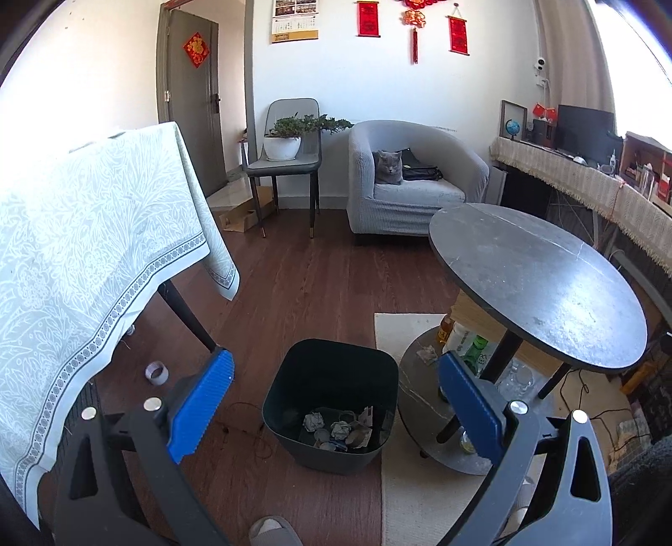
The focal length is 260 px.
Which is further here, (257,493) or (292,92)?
(292,92)

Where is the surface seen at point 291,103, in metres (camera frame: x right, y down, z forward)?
(-0.280, -1.153, 1.402)

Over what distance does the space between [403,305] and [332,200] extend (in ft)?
3.585

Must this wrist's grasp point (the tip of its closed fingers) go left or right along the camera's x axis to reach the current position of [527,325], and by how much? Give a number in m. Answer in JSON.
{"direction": "right", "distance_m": 0.206}

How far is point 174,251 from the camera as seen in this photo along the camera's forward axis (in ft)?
1.366

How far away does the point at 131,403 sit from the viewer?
595mm

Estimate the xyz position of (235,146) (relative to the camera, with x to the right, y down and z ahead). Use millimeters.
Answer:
(-1178, -1586, 2658)

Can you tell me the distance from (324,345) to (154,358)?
28.35 inches

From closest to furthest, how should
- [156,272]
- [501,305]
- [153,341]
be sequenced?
1. [501,305]
2. [156,272]
3. [153,341]

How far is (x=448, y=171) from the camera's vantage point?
1.272 meters

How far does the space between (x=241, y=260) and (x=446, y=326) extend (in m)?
1.061

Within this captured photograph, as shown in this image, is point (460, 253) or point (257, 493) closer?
point (460, 253)

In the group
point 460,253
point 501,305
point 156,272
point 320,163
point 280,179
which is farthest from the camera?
point 280,179

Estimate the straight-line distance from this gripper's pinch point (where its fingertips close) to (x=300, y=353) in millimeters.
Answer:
411

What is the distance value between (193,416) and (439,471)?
0.684m

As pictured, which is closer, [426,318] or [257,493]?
[257,493]

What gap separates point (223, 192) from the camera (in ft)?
7.799

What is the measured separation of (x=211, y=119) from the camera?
2080 mm

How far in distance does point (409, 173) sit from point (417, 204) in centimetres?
21.7

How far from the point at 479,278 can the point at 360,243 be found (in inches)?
45.96

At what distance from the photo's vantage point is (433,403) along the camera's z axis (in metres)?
0.529

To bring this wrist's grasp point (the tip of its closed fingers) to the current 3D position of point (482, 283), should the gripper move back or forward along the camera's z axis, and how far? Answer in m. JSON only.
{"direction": "forward", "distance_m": 0.144}

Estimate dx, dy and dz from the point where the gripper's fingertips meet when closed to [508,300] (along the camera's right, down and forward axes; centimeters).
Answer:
(20.3, -0.9, 11.8)

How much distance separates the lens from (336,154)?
5.330ft

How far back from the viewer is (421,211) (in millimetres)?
1190

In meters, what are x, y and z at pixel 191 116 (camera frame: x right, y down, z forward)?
(-1.336, -1.516, 1.796)

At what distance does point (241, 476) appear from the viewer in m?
0.481
